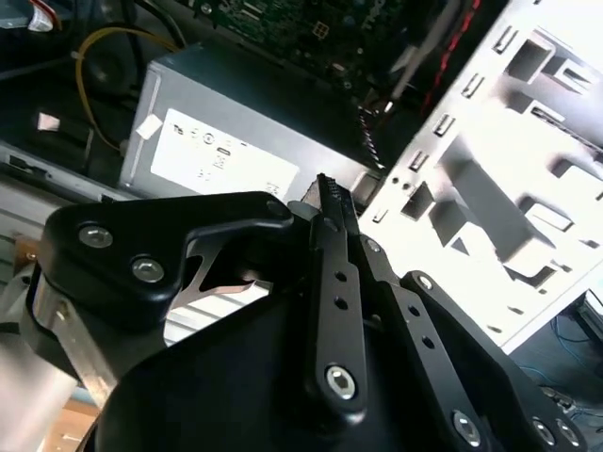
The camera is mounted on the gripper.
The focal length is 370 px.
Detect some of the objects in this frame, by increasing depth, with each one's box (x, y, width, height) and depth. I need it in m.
- red cable: [420, 0, 61, 116], 0.172 m
- silver power supply unit: [121, 41, 257, 161], 0.204 m
- yellow cable: [75, 26, 104, 126], 0.279 m
- green circuit board: [188, 0, 218, 97], 0.308 m

